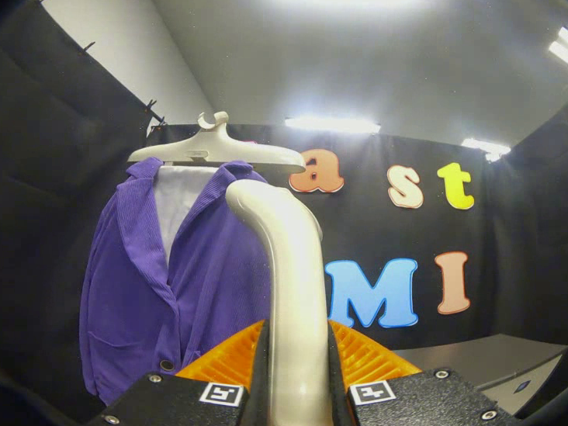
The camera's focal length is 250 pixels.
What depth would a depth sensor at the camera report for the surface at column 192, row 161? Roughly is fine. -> 46 centimetres
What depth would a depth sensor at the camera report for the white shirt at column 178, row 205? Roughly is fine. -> 41 centimetres
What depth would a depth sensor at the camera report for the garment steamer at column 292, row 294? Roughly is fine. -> 12 centimetres
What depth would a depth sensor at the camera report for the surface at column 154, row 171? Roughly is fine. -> 43 centimetres
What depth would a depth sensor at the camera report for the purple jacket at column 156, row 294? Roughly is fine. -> 32 centimetres
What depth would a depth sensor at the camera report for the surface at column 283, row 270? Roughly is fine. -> 13 centimetres
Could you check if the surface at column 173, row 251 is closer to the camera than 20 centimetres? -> No
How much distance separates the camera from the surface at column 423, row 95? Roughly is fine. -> 207 centimetres
